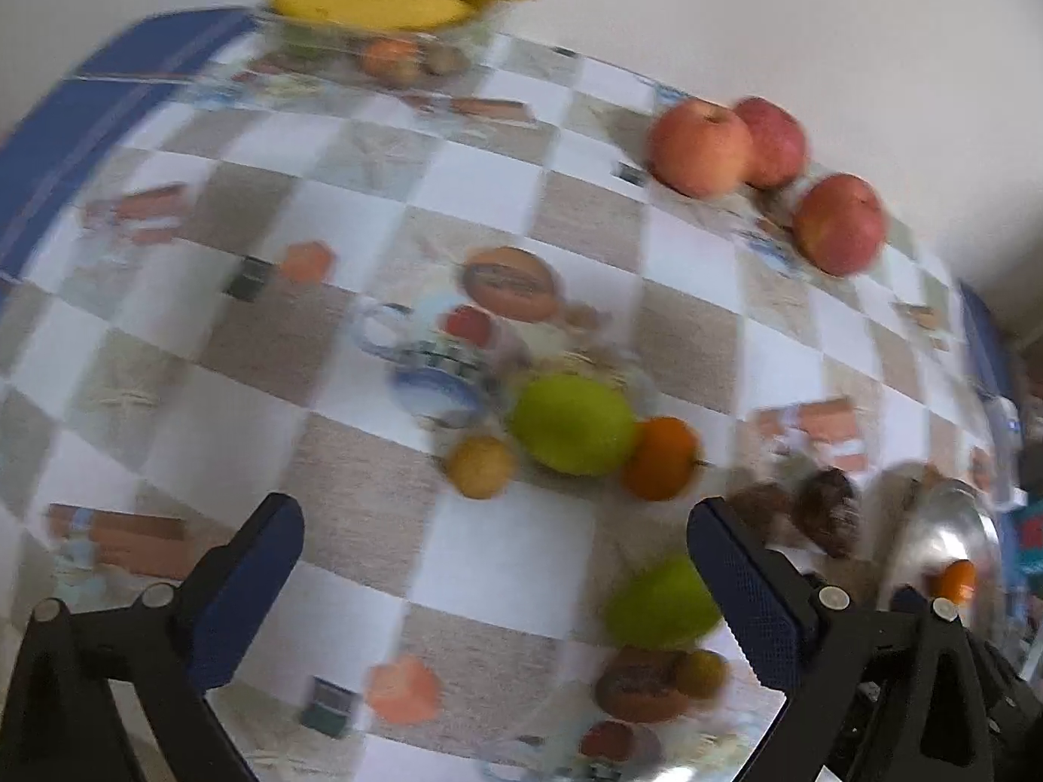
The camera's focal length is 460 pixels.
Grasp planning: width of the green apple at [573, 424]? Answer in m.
0.049 m.
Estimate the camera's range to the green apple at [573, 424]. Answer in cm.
16.8 cm.
